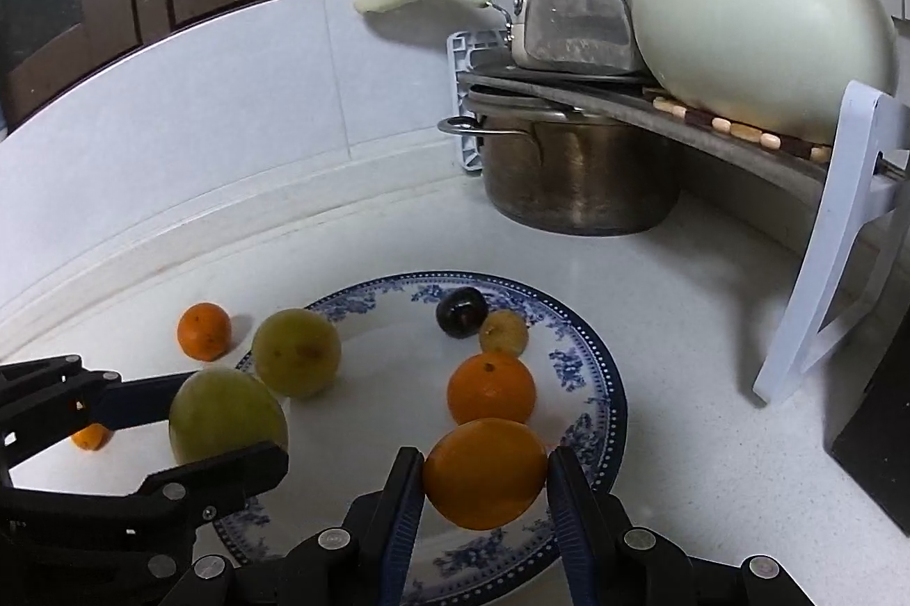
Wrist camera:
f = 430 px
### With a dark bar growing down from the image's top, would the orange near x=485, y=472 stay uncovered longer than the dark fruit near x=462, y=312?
yes

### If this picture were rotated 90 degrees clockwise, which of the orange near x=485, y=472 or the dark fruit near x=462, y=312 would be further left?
the orange

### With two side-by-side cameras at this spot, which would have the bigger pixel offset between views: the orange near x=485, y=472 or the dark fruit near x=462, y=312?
the orange

